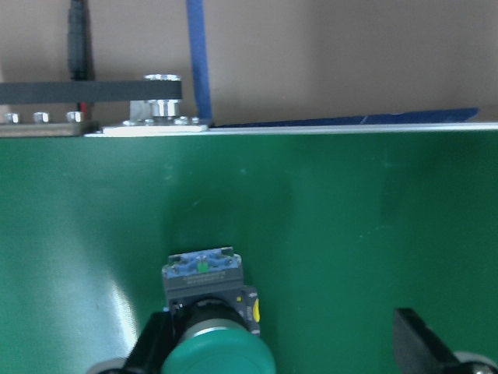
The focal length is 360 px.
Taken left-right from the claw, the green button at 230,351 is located 20 mm to the left.
